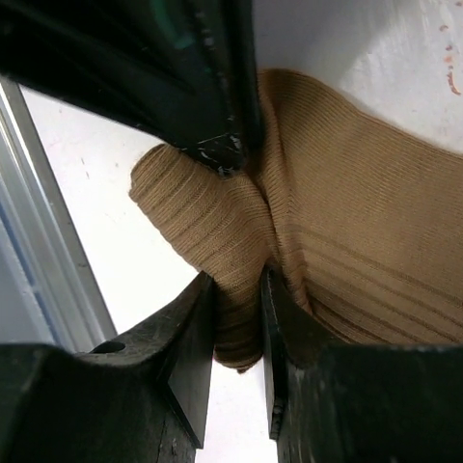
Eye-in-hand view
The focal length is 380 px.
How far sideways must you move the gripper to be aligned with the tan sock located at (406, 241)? It's 5.3 cm to the right.
